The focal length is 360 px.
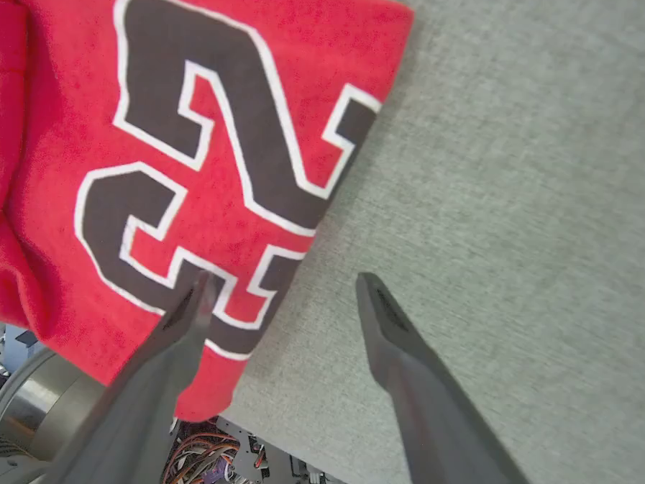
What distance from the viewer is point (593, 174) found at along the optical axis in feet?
0.341

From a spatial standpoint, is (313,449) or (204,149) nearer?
(204,149)

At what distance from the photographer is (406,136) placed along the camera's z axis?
10.8 cm

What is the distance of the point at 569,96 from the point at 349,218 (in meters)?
0.068

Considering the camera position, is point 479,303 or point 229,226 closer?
point 229,226

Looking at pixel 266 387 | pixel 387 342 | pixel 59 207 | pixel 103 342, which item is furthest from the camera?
pixel 266 387

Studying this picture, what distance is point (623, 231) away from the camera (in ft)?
0.353

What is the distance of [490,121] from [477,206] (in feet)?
0.081

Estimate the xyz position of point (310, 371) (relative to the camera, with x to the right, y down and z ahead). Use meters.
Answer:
(-0.005, 0.054, 0.149)

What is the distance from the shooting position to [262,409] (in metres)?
0.163

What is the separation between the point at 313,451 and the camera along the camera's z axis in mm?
166

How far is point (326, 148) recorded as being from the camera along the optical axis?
9.4 cm

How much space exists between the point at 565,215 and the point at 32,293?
0.177m

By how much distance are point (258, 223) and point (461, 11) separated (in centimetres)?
7.9

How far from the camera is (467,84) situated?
0.101 meters

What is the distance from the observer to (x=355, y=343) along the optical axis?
0.455 feet

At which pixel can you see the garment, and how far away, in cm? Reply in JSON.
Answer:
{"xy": [151, 123], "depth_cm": 9.5}

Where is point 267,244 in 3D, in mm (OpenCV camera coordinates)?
(-16, 1, 101)
